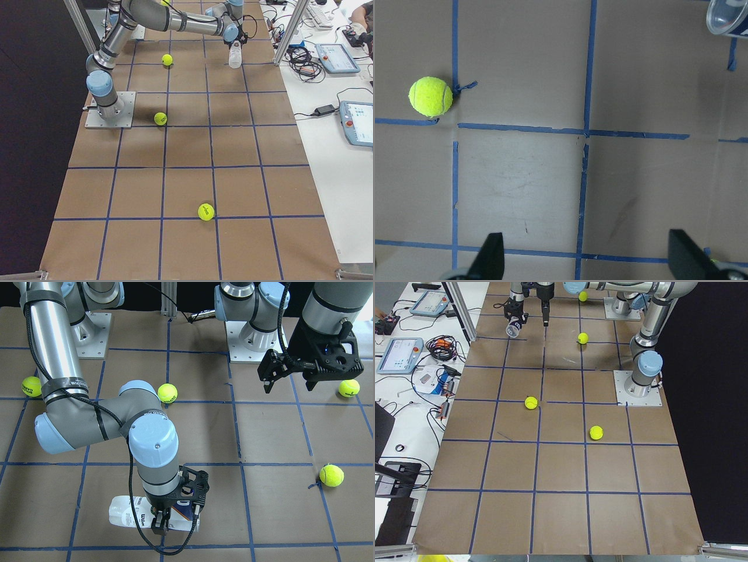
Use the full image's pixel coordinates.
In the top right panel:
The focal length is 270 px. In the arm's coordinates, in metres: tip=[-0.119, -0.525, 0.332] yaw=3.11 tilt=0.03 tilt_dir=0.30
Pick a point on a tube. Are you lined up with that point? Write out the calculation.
Tube: at (728, 16)
Spot straight below the gripper: (575, 150)
Offset right in the image ≈ 0.224 m
Offset up in the image ≈ 0.211 m
Image right, in the arm's axes = (cos(yaw), sin(yaw)) = (cos(3.11), sin(3.11)) = (-1.000, 0.032)
Image up, in the arm's axes = (-sin(yaw), cos(yaw)) = (-0.032, -1.000)
Move = offset right · image right + offset up · image up = 0.224 · (-1.000, 0.032) + 0.211 · (-0.032, -1.000) = (-0.231, -0.204) m
Target = tip + move = (-0.119, -0.525) + (-0.231, -0.204) = (-0.350, -0.729) m
Distance to move = √((-0.231)² + (-0.204)²) = 0.308 m
Lined up (within 0.02 m)? 0.308 ≥ 0.02, so no
